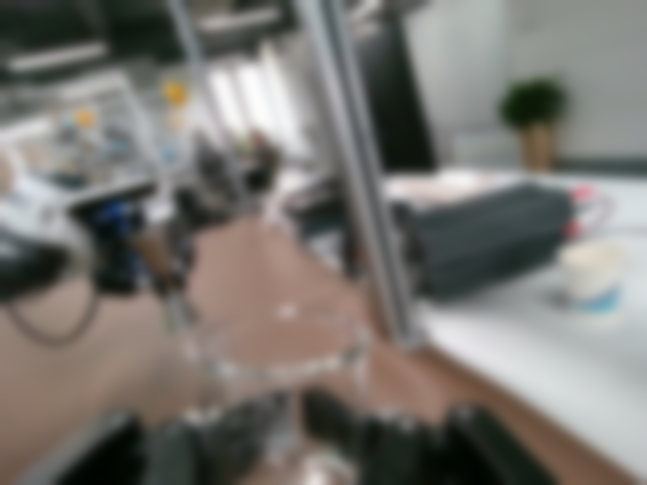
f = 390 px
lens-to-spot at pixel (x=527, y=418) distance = 366 mm
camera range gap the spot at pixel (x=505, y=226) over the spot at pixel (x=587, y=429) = 242 mm
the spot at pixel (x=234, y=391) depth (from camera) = 98 mm
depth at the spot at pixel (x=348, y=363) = 104 mm
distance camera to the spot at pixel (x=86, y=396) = 623 mm
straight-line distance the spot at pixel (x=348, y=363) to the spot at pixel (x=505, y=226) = 562 mm
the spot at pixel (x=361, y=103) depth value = 432 mm
